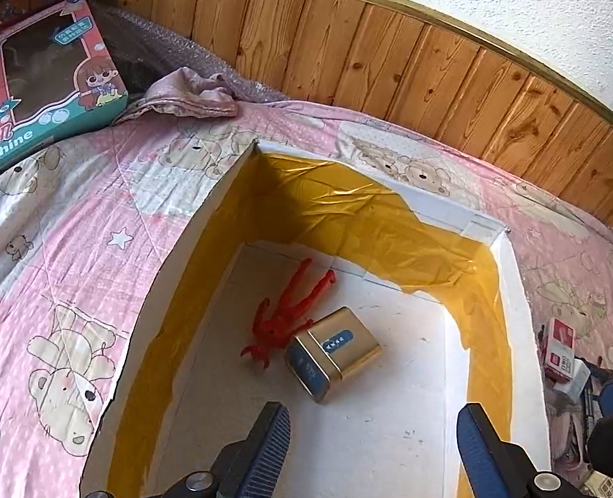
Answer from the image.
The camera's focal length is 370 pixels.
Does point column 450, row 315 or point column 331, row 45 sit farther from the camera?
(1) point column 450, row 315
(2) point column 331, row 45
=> 2
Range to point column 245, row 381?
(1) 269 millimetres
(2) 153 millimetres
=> 1
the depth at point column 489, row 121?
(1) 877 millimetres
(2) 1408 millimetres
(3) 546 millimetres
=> 3
